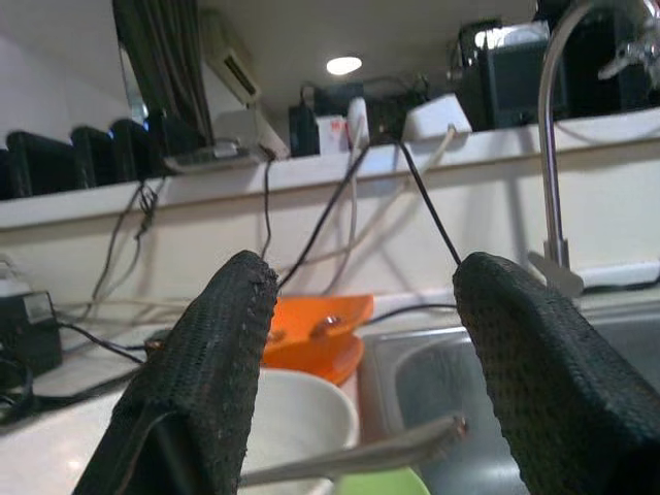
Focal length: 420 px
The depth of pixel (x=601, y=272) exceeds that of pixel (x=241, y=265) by forty-seven centimetres.
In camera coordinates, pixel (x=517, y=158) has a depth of fifty-five centimetres.
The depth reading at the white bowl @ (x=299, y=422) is twenty-one centimetres.
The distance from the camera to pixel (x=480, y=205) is fifty-seven centimetres.
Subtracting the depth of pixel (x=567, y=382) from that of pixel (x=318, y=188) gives fifty centimetres.
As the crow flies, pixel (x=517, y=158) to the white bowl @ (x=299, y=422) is forty-seven centimetres.
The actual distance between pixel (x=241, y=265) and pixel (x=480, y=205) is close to fifty-three centimetres.
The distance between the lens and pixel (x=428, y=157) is fifty-three centimetres.
